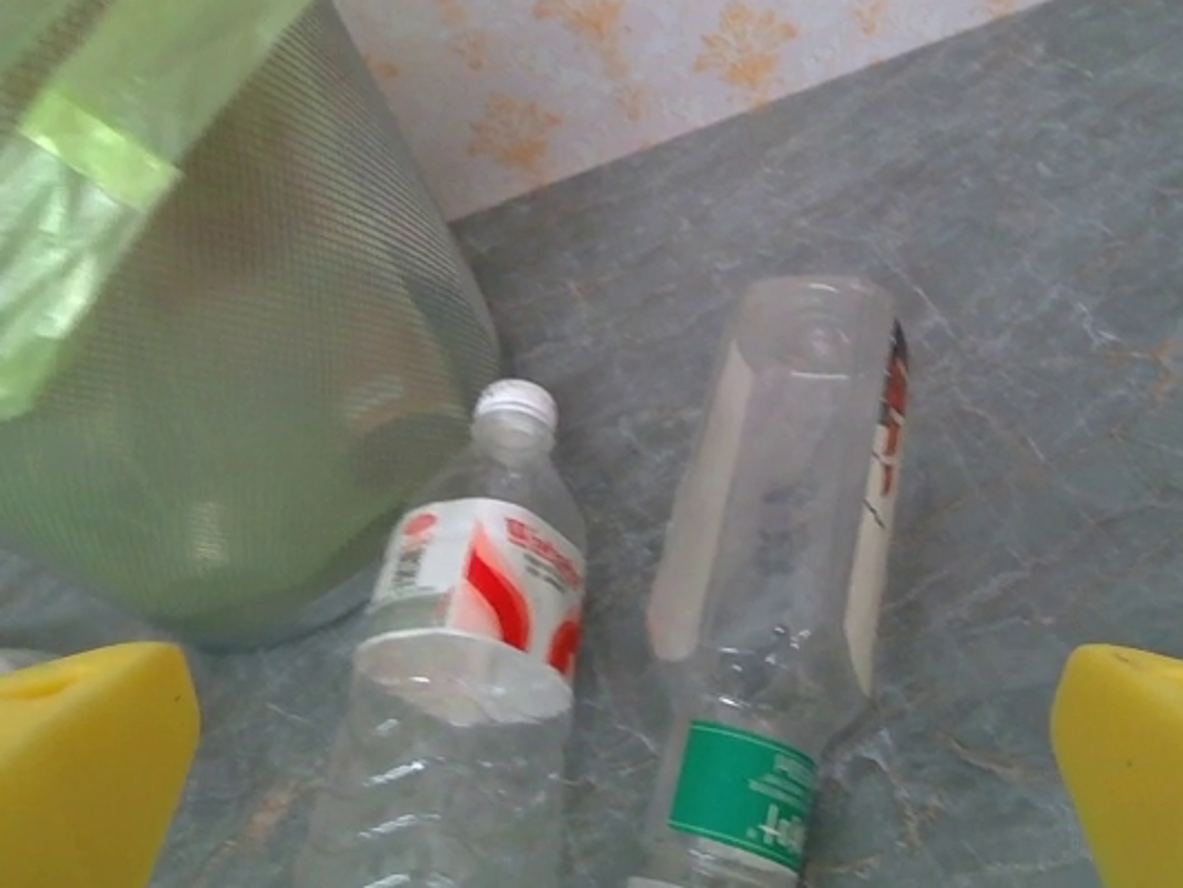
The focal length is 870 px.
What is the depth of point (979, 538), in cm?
28.4
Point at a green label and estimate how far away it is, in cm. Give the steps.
Position in the image: (742, 798)
Opposite edges: (683, 772), (809, 814)
Size in pixels = √((809 − 683)² + (814 − 772)²) = 133 px
Physical size ≈ 3.4 cm
Depth = focal length × physical size ÷ size in pixels = 870 × 3.4 ÷ 133 = 22.2 cm
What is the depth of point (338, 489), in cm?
31.9
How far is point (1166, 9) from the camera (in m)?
0.44
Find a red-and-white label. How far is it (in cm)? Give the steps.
Position in the image: (507, 571)
Opposite edges: (393, 535), (579, 607)
Size in pixels = √((579 − 393)² + (607 − 535)²) = 199 px
Physical size ≈ 6.7 cm
Depth = focal length × physical size ÷ size in pixels = 870 × 6.7 ÷ 199 = 29.3 cm
